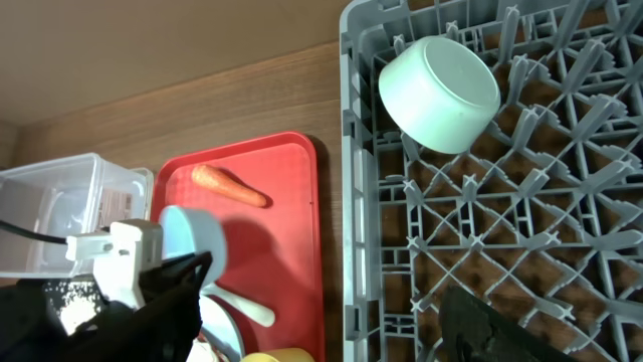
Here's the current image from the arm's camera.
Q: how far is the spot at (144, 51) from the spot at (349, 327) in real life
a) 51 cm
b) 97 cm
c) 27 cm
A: a)
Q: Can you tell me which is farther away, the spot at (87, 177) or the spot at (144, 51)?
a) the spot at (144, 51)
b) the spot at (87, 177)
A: b)
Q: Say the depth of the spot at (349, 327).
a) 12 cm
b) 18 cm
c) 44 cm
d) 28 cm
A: d)
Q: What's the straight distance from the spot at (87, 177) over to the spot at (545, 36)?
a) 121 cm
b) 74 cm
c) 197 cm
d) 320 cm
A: b)
